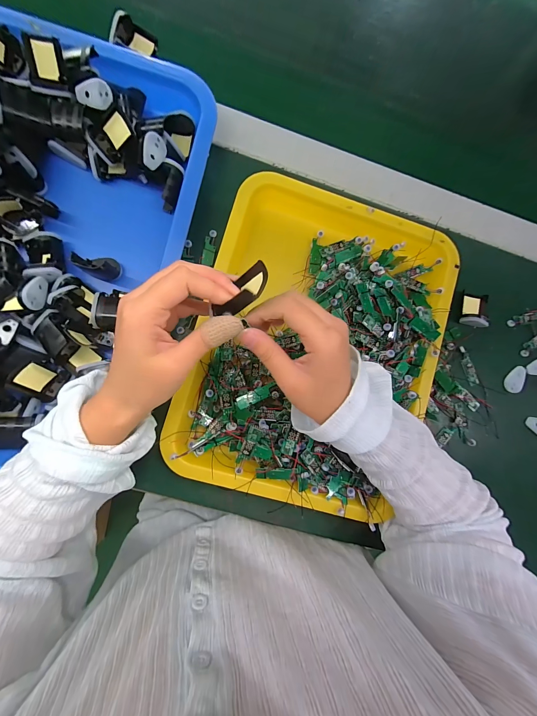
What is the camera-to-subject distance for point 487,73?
1.199m

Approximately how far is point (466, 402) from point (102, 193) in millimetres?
492

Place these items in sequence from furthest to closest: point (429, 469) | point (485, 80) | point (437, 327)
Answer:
1. point (485, 80)
2. point (437, 327)
3. point (429, 469)

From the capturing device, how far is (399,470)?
24.1 cm

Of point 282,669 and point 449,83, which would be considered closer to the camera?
point 282,669

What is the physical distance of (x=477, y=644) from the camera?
172 millimetres

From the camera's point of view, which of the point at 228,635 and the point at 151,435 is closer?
the point at 228,635

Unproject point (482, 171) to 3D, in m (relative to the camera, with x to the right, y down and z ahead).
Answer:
(1.076, -0.941, 1.433)

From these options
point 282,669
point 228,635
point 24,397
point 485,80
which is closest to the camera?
point 282,669

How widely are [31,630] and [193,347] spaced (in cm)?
24.9

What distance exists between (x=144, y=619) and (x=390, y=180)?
0.513 m

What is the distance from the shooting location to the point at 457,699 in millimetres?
150

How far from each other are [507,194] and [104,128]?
181.9cm

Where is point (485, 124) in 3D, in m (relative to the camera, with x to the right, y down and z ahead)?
(1.016, -1.091, 1.329)

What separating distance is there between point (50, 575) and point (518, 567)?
36.3cm

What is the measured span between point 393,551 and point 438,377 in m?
0.191

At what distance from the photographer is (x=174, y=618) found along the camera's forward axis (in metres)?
0.210

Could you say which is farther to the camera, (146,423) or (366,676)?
(146,423)

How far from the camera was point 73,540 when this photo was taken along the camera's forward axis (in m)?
0.270

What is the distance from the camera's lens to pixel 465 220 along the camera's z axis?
1.223ft

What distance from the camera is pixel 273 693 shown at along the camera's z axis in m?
0.163

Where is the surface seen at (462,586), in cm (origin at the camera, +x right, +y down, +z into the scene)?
(13.8, 16.4, 20.3)

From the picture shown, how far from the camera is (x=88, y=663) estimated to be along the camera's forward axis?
194 mm
